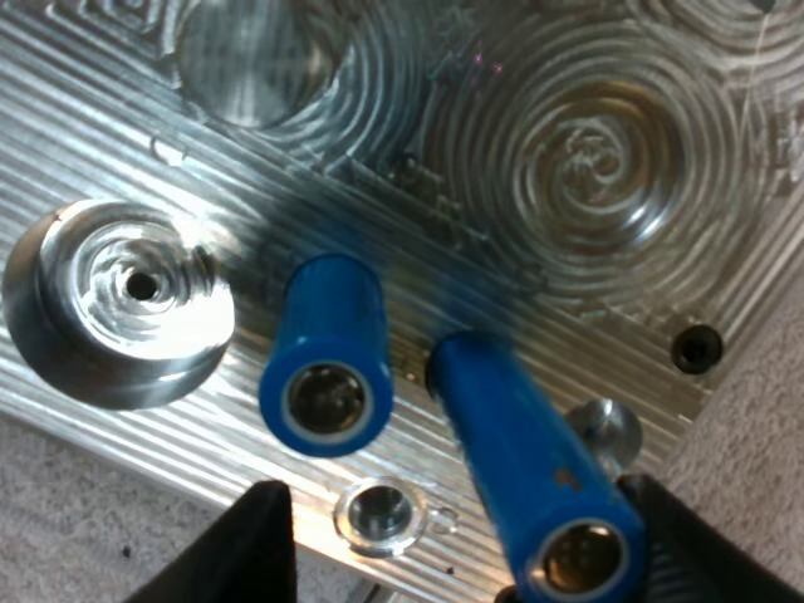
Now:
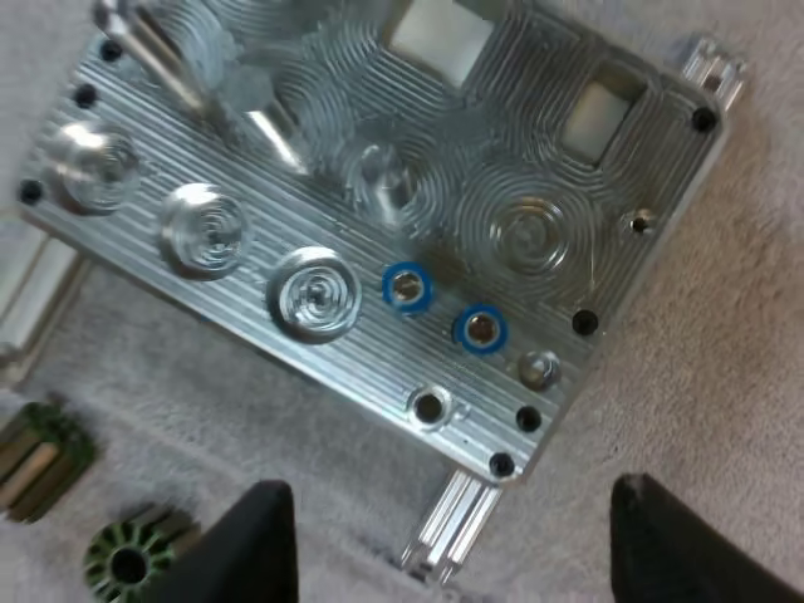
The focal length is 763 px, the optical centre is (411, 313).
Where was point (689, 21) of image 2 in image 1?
out of view
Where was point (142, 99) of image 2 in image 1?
out of view
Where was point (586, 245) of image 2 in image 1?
[716, 185]
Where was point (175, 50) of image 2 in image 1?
out of view
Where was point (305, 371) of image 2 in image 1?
[121, 457]
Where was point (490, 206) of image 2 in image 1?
[516, 101]
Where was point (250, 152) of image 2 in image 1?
out of view
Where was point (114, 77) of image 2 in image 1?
out of view
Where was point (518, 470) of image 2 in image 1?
out of view
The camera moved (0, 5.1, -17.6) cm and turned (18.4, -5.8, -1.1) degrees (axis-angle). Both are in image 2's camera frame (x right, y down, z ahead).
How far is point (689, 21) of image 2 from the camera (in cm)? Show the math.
In image 1: out of view, so can't triangulate
Estimated depth ≈ 36.8 cm
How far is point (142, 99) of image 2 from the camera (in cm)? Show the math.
In image 1: out of view, so can't triangulate
Estimated depth ≈ 31.1 cm
